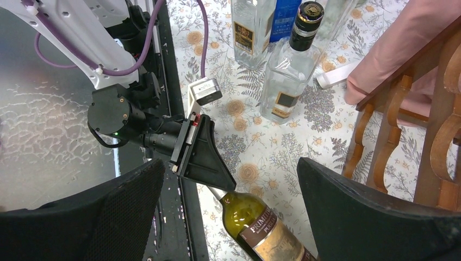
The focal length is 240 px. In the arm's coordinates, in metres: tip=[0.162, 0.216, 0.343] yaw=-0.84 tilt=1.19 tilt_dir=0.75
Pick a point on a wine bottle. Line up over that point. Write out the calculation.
Wine bottle: at (255, 228)
Spot straight below the gripper: (239, 194)
Offset right in the picture: about 0.023 m
Offset up in the picture: about -0.054 m
Picture right, in the arm's axes = (cos(yaw), sin(yaw)) = (cos(-0.84), sin(-0.84)) = (0.667, -0.745)
Picture up, in the arm's axes = (-sin(yaw), cos(yaw)) = (0.745, 0.667)
Move = offset right * picture right + offset up * picture up = 0.023 * (0.667, -0.745) + (-0.054) * (0.745, 0.667) = (-0.025, -0.053) m
Goal = tip + move = (0.162, 0.216) + (-0.025, -0.053) = (0.137, 0.163) m
Distance to move = sqrt((-0.025)^2 + (-0.053)^2) = 0.059 m
Already lined up (within 0.02 m)? 0.059 >= 0.02, so no
